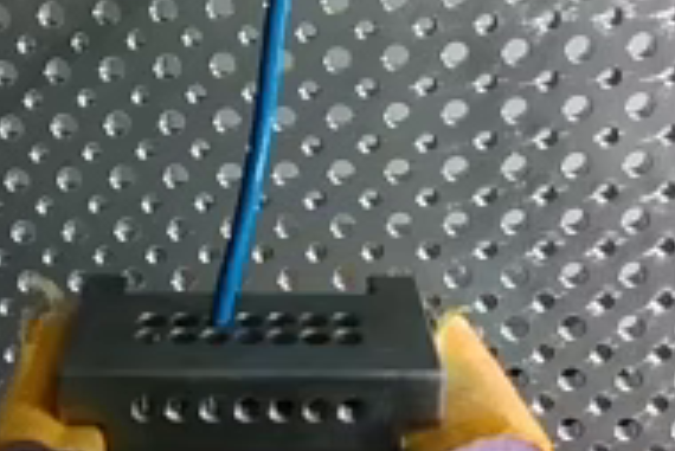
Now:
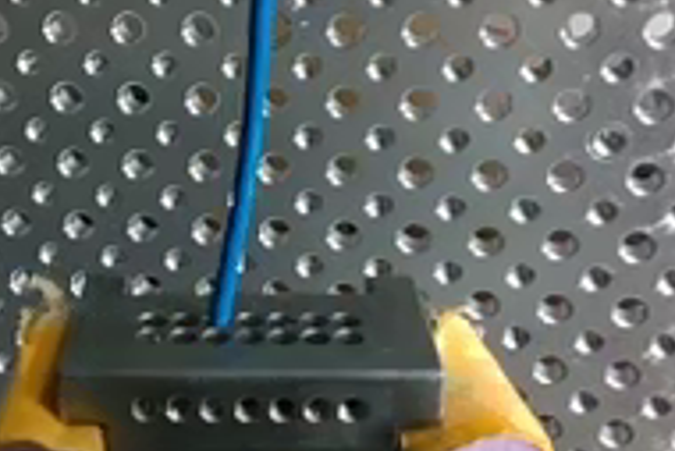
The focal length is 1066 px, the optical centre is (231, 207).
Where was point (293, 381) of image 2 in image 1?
moved
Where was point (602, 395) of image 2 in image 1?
out of view
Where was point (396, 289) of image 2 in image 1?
on the gripper
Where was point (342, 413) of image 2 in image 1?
moved
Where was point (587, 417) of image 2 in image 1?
out of view
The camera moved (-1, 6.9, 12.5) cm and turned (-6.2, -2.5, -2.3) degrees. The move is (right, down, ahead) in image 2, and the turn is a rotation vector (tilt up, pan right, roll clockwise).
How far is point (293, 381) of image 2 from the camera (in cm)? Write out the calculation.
Same point in image 1: it moved, so can't triangulate
Depth by eye ≈ 11.3 cm
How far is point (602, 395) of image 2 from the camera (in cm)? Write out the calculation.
Same point in image 1: out of view, so can't triangulate
Depth by eye ≈ 31.4 cm
